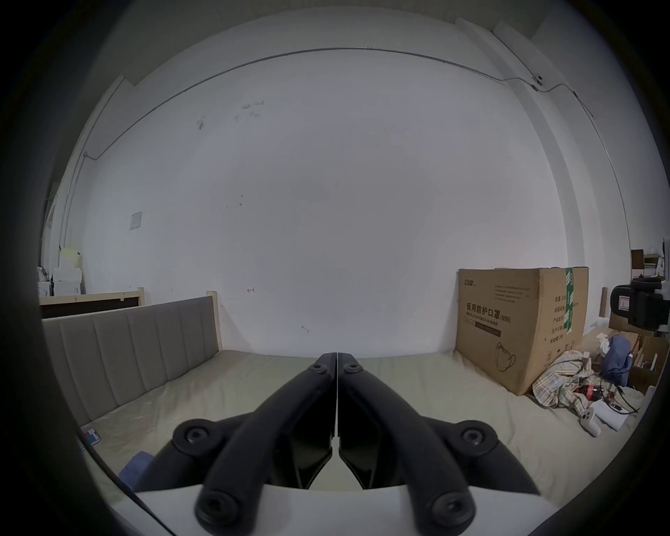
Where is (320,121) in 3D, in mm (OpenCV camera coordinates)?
(-103, -1008, 1115)

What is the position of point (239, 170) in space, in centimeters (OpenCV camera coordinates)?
(-65.7, -67.1, 114.2)

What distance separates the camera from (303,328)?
109.8cm

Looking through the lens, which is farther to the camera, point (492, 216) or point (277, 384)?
point (492, 216)

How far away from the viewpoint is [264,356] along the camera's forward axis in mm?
1063

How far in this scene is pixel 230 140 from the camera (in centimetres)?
115.4

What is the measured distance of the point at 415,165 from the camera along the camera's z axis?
1.074 metres

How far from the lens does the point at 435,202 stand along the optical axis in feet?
3.496

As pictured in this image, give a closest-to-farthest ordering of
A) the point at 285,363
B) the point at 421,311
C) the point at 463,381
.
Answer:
the point at 463,381, the point at 285,363, the point at 421,311

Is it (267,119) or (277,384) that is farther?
(267,119)

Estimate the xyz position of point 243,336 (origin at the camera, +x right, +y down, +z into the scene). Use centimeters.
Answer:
(-58.1, 43.1, 111.7)

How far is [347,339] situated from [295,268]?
0.502 m

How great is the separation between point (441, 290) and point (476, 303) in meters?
0.235

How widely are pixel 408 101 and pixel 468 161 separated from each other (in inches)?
24.99

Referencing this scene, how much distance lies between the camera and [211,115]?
1178mm

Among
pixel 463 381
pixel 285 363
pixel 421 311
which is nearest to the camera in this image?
pixel 463 381

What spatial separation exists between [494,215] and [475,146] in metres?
0.548

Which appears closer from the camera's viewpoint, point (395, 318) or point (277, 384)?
point (277, 384)

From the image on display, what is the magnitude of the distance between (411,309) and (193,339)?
1230 mm

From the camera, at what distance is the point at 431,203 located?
1067 mm

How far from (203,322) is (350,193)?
3.749 ft

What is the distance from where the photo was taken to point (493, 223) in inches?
40.85

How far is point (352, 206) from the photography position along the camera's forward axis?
1095mm
